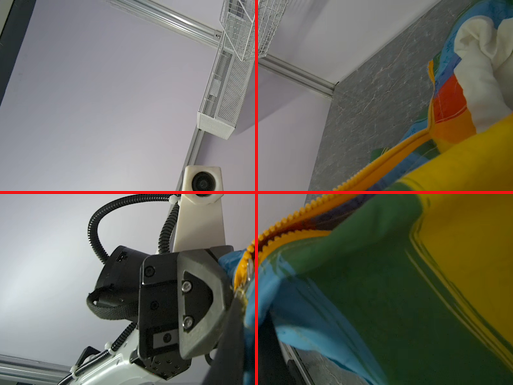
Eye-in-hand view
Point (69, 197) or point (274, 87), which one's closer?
point (69, 197)
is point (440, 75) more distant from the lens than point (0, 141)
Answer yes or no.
no
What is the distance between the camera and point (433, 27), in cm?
39.0
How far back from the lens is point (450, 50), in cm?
28.8
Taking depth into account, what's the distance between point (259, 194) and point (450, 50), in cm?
52.0
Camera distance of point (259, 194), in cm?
71.2
